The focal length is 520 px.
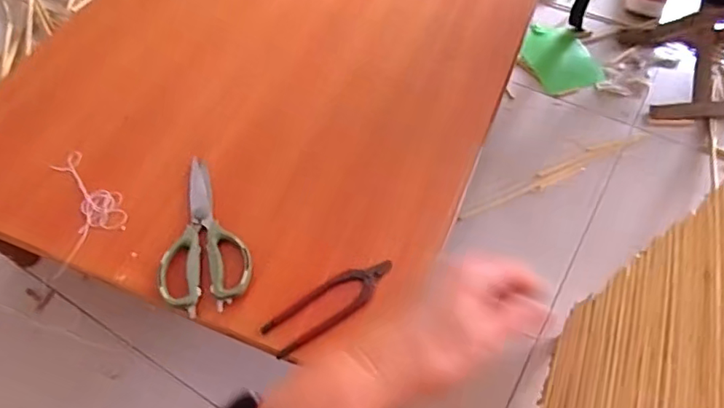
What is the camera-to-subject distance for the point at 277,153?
666 millimetres

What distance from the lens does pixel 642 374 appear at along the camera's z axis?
19.07 inches

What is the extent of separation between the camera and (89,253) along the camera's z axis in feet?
1.990

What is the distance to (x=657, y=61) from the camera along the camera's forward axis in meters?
1.061

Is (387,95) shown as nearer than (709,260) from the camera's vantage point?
No

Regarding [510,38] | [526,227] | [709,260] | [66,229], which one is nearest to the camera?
[709,260]

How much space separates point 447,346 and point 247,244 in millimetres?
350

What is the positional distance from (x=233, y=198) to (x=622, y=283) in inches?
18.78

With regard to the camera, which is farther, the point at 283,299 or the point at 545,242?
the point at 545,242

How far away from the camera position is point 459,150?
26.72 inches

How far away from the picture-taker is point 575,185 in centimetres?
90.6

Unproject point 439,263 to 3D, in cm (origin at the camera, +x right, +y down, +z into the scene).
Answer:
(4.7, 3.6, 31.6)

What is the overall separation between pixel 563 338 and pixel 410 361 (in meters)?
0.495

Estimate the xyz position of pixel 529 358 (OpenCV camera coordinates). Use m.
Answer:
(0.237, 0.218, 0.740)

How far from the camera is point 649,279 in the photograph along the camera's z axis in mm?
564

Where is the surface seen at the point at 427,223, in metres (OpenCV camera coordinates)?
(0.077, 0.023, 0.612)

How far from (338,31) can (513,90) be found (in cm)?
40.1

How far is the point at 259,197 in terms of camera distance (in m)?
0.632

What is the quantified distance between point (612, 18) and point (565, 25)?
157mm

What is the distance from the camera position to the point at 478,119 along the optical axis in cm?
70.6

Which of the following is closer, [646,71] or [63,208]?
[63,208]

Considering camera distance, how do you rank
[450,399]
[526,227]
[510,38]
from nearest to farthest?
[450,399] < [510,38] < [526,227]

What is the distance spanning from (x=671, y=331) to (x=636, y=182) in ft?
1.640
